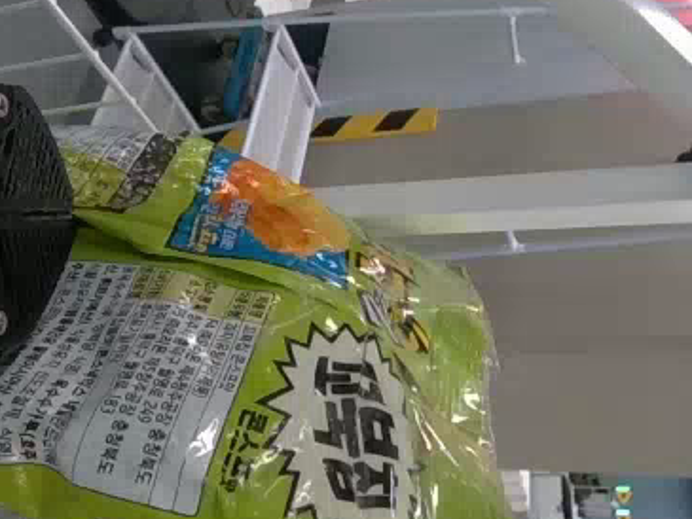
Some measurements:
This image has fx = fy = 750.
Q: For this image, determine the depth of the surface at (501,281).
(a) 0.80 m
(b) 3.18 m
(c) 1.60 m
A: (c) 1.60 m
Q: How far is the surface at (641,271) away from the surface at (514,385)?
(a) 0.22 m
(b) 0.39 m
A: (b) 0.39 m
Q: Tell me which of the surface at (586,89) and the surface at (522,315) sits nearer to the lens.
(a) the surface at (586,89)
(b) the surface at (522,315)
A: (b) the surface at (522,315)
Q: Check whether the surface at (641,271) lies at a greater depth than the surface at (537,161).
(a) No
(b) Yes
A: (a) No
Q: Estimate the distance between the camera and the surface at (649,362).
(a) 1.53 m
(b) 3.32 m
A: (a) 1.53 m
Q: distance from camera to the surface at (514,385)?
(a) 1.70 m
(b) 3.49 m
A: (a) 1.70 m
